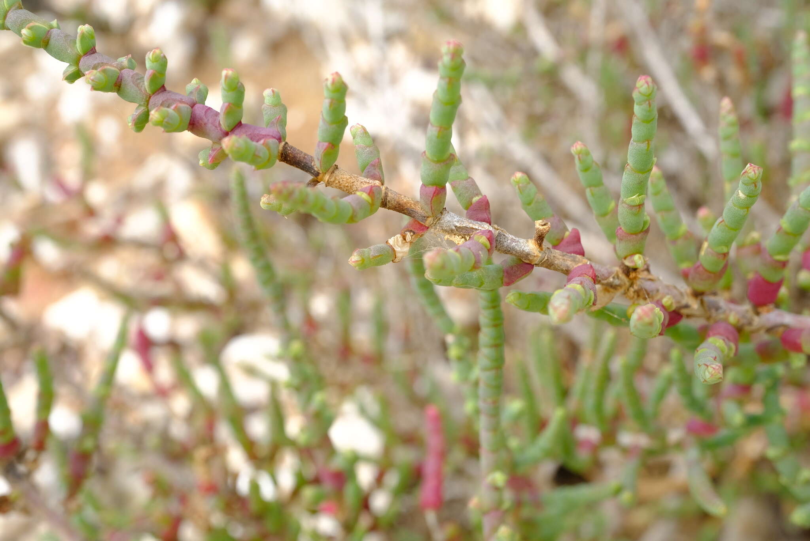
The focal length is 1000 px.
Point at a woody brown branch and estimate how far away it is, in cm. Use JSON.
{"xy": [448, 218], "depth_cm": 13.0}
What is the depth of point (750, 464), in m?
0.254
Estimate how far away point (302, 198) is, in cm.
10.9
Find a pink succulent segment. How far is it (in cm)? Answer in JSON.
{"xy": [432, 461], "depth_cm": 19.5}
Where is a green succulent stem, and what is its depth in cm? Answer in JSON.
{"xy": [636, 173], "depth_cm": 12.8}
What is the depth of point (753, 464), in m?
0.260
